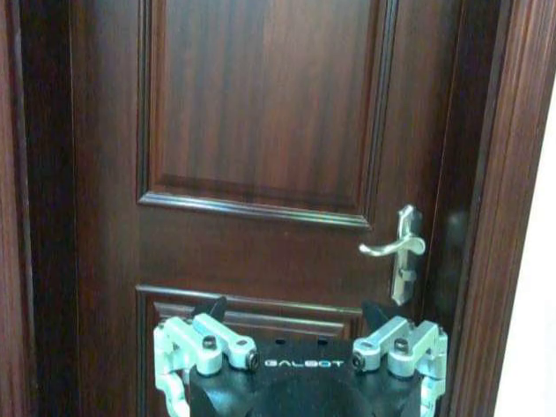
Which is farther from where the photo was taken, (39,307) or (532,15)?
(39,307)

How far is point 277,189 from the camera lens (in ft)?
1.797

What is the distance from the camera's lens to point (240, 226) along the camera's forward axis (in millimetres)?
550

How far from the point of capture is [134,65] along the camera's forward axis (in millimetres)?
519

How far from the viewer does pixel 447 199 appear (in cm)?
50.7

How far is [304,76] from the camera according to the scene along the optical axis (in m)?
0.523

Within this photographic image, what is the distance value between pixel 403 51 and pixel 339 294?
0.356 metres

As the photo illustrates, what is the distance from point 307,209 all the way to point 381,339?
0.414m

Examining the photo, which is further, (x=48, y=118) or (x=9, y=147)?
(x=48, y=118)

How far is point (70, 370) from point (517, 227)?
806 millimetres

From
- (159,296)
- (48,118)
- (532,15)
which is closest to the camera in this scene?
(532,15)

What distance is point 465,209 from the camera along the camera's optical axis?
465 millimetres

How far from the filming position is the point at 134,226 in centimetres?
55.2

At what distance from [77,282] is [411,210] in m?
0.653

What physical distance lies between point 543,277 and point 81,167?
813 mm

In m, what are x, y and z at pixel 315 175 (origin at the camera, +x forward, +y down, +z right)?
(0.544, -0.046, 0.072)

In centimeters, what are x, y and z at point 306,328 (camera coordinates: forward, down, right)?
(57.5, 18.0, 5.7)

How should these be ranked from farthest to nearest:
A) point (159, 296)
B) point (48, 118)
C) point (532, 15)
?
point (159, 296), point (48, 118), point (532, 15)

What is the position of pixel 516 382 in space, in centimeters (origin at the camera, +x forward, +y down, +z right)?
(48.3, 22.2, 40.7)

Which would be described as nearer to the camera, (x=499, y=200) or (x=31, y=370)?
(x=499, y=200)

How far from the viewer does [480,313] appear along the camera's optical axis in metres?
0.449

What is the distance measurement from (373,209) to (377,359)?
1.442 ft

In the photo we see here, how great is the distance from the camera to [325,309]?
56.8cm
